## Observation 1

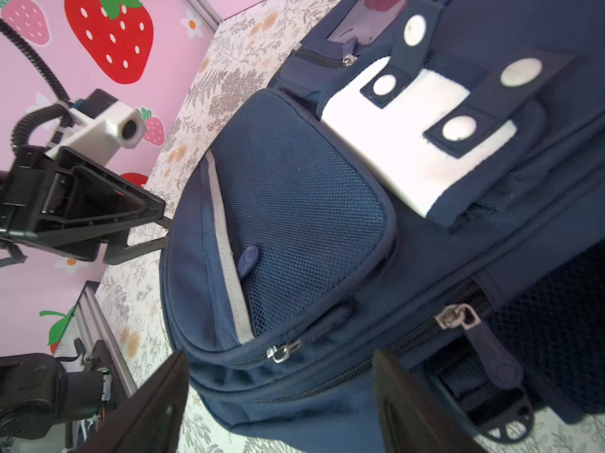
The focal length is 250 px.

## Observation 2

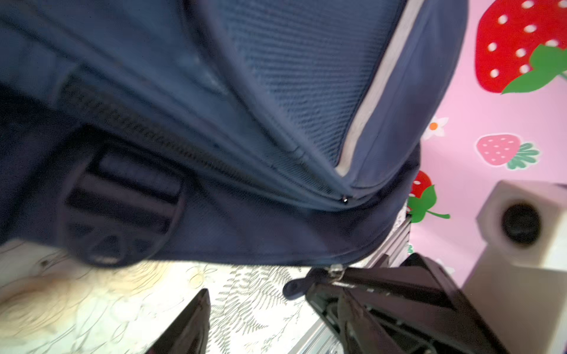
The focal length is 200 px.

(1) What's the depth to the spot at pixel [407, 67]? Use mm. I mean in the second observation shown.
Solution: 128 mm
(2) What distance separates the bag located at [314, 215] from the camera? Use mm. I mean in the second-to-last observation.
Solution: 155 mm
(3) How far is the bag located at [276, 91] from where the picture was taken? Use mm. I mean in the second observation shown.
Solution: 73 mm
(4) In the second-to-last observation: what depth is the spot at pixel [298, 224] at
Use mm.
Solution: 158 mm
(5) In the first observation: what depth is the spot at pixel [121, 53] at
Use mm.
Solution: 544 mm
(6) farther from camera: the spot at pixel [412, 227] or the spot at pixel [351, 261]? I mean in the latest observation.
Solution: The spot at pixel [412, 227]
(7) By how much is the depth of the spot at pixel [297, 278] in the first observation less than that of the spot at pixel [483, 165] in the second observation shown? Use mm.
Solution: 324 mm
